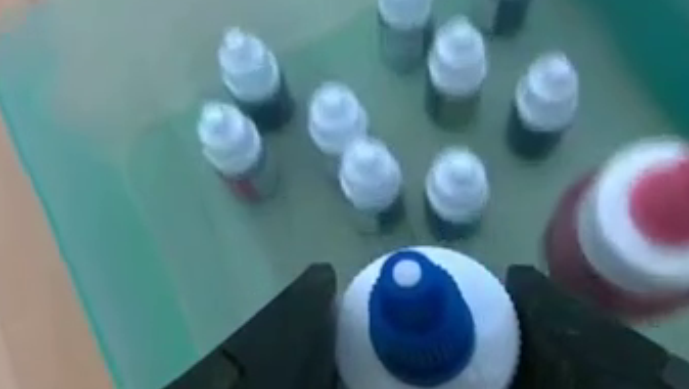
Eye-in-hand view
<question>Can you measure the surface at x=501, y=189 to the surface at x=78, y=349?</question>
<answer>0.153 m</answer>
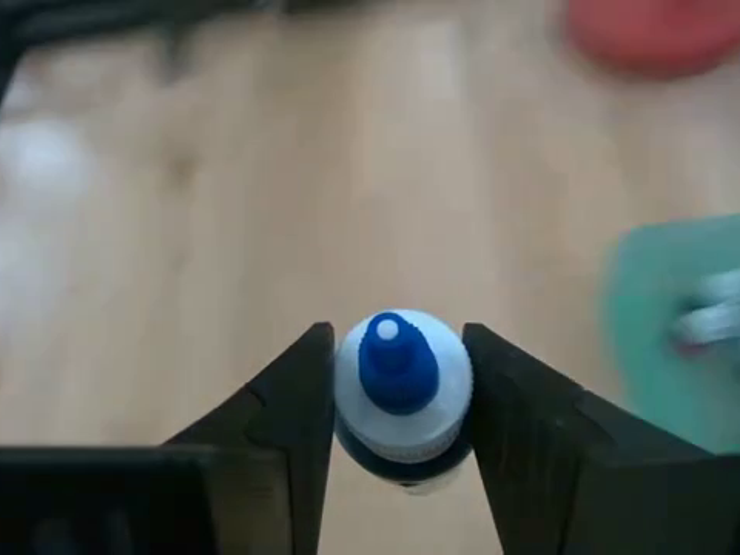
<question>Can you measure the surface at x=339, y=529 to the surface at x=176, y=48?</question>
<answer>0.475 m</answer>
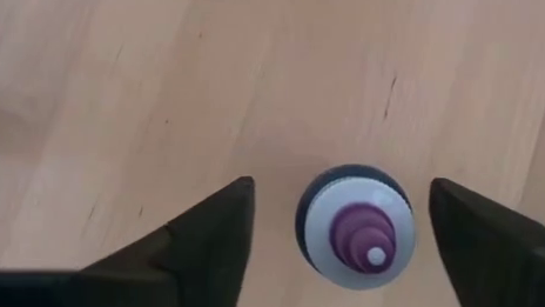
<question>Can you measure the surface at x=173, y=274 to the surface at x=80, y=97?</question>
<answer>0.172 m</answer>
